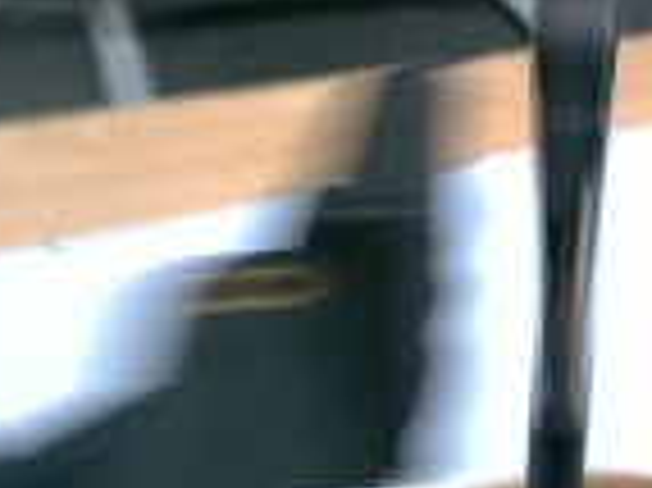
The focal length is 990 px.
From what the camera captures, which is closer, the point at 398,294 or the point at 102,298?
the point at 398,294

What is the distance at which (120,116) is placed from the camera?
0.409m

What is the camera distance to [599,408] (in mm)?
267

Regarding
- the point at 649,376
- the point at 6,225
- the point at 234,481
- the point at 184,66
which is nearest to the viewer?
the point at 234,481

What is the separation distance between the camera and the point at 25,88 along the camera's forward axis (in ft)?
5.534

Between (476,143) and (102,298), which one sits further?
(476,143)

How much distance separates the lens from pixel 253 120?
40.8 cm

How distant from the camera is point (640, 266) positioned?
0.313m

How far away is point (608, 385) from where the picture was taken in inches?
10.77

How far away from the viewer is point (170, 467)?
6.5 cm

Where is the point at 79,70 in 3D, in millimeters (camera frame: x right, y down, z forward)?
(-394, -289, 1732)

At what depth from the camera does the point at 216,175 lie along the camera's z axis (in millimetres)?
375

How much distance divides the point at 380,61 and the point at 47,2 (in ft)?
2.079

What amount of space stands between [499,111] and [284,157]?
0.091 meters

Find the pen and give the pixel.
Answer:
(567, 312)

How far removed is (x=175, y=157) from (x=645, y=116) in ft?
0.643

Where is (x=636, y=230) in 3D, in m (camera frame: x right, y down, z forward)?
(0.106, -0.004, 0.327)

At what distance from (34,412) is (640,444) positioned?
154mm
